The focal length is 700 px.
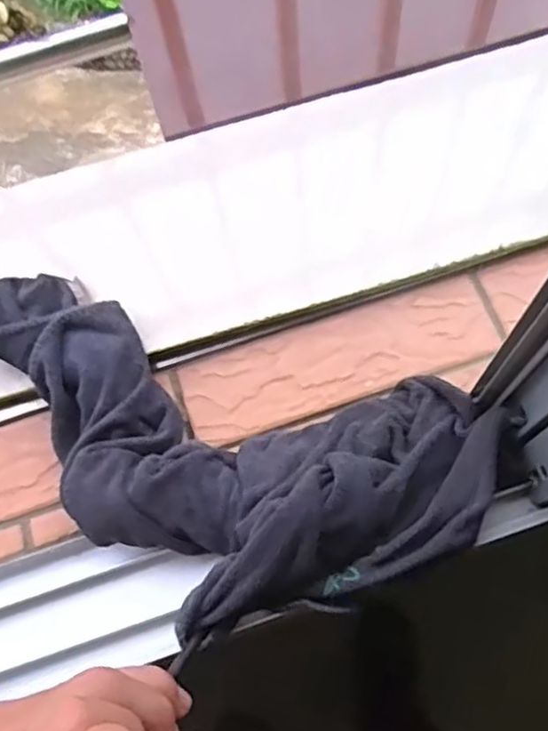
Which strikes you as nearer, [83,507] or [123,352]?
[83,507]

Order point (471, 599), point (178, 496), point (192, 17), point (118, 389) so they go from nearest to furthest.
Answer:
point (178, 496), point (118, 389), point (192, 17), point (471, 599)

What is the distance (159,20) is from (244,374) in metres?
0.415

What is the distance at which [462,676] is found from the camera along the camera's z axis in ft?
4.395

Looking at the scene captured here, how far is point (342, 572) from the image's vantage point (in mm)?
335

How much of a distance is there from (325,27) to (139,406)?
1.710 feet

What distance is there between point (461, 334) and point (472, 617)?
1104mm

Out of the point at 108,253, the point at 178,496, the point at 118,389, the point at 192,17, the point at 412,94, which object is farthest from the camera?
the point at 108,253

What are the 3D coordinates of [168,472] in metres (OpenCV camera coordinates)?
(-0.055, 0.057, 0.370)

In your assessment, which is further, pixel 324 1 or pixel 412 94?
pixel 412 94

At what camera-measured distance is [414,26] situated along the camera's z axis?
800 mm

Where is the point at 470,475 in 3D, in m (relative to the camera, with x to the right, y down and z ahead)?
(0.102, 0.057, 0.355)

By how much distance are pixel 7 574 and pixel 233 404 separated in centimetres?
16.4

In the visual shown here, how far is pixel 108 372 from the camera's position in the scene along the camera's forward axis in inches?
16.45

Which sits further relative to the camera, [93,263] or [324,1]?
[93,263]

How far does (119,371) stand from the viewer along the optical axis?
421 millimetres

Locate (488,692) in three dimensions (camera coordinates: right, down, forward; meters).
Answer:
(0.431, 0.654, 1.318)

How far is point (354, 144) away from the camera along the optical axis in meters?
0.886

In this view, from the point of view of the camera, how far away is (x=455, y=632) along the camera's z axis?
4.481 ft

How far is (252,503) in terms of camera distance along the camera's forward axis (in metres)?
0.355

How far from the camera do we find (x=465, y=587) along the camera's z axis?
4.513ft

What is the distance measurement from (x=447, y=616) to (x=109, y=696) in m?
1.277

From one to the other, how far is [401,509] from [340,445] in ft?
0.165
